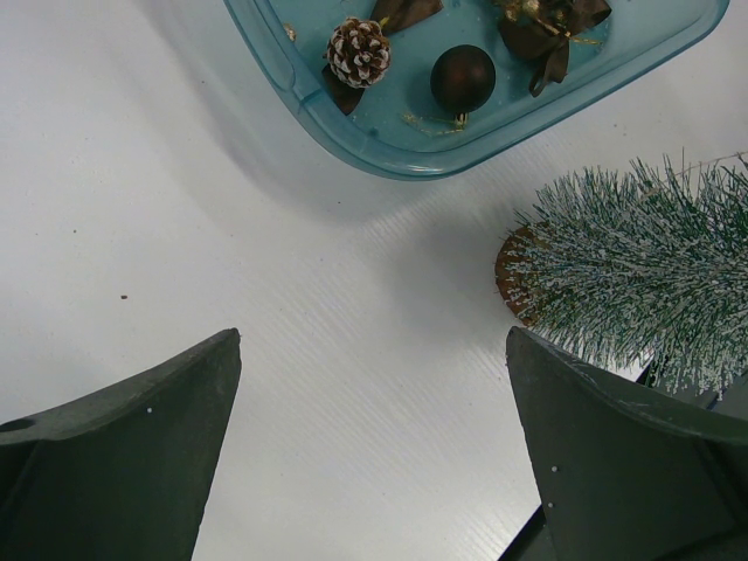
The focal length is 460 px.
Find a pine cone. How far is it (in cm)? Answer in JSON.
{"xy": [357, 55], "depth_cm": 30.4}
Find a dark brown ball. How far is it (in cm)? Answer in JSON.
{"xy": [463, 75], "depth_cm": 32.1}
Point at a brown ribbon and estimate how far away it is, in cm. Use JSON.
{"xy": [531, 41], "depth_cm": 35.9}
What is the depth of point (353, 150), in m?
0.254
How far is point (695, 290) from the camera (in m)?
0.227
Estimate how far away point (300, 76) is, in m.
0.247
